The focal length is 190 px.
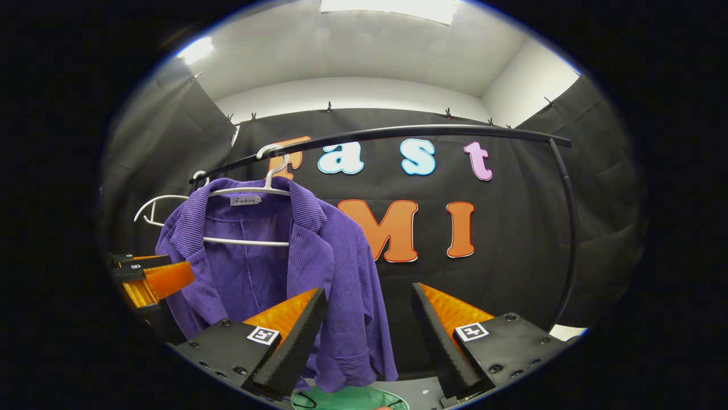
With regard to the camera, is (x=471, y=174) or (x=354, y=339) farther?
(x=471, y=174)

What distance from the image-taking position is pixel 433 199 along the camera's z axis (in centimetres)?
87.3

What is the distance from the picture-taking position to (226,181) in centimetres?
25.8

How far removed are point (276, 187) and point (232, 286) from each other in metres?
0.229

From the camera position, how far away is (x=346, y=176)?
905 mm

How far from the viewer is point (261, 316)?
8.5cm

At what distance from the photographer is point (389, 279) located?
31.23 inches

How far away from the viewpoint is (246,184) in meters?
0.284

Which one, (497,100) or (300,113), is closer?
(300,113)

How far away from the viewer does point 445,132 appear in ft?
0.761

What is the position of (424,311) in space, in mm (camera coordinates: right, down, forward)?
(39, 78, 102)

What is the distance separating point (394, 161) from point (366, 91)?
4.661ft

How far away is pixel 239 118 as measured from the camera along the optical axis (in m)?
1.411

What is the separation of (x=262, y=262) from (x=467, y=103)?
2.616m

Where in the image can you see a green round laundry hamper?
[347, 400]

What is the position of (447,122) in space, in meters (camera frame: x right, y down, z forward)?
(0.546, -0.653, 0.999)

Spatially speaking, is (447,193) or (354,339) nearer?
(354,339)

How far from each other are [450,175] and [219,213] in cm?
99.9
